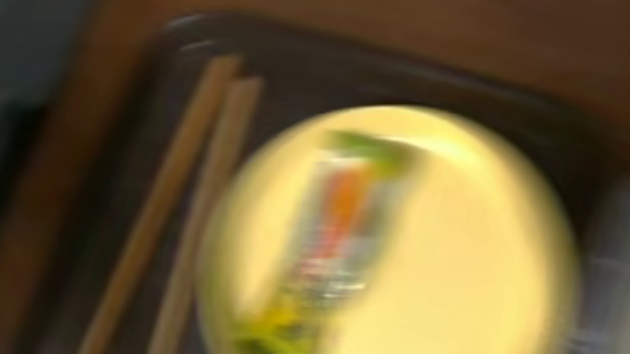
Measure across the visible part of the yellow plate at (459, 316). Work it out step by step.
Physical size ≈ 19.8 cm
Edge pixels: (199, 285), (573, 285)
Size in the image = 573 - 199 = 374 px
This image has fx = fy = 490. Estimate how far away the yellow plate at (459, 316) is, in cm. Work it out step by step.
Distance from the camera = focal length · physical size / size in the image = 490 · 19.8 / 374 = 25.9 cm
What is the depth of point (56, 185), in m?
0.339
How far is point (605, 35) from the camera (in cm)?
27.1
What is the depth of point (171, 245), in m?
0.306
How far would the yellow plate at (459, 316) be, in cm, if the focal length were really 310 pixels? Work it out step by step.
Distance from the camera = focal length · physical size / size in the image = 310 · 19.8 / 374 = 16.4 cm
